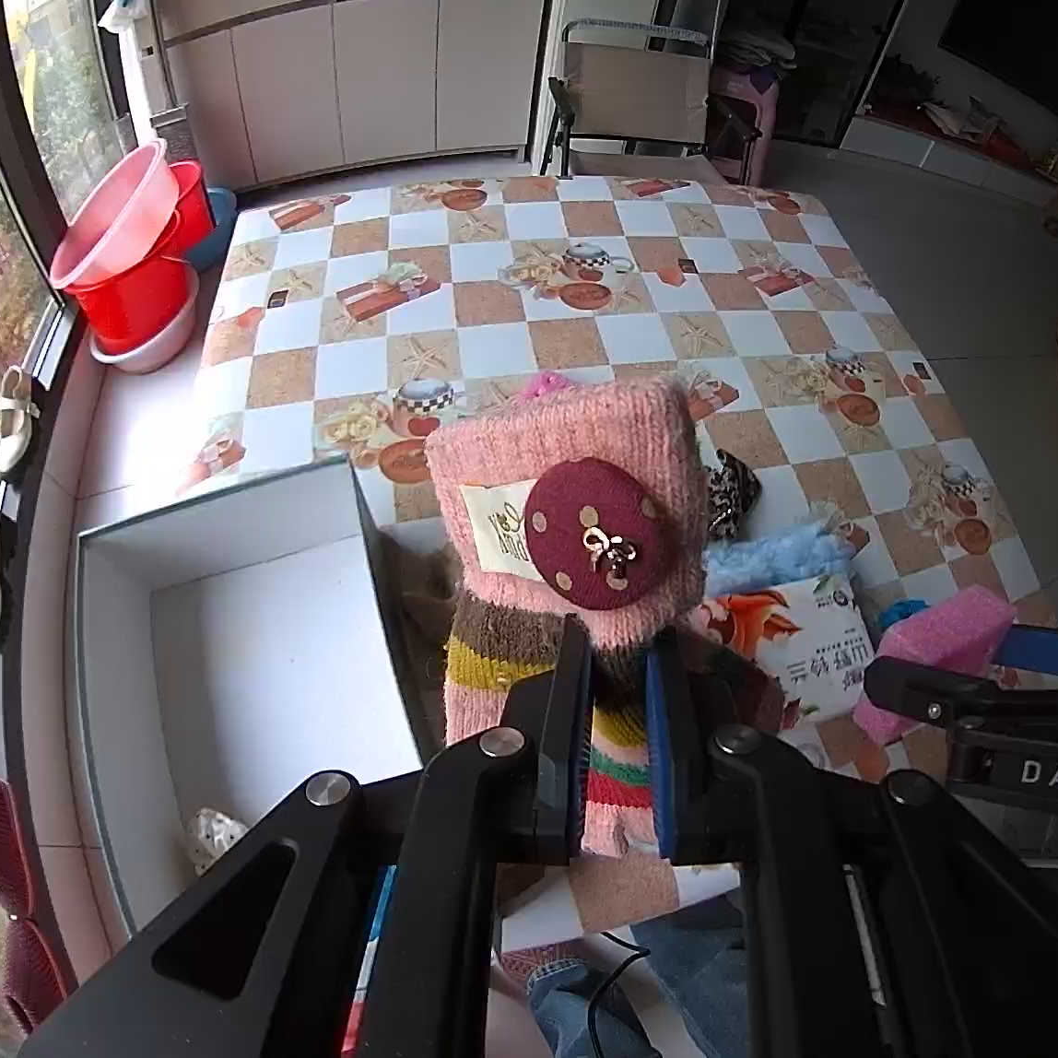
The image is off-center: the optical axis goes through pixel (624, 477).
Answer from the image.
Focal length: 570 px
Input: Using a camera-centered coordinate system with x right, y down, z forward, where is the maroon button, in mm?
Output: (-3, 7, 98)
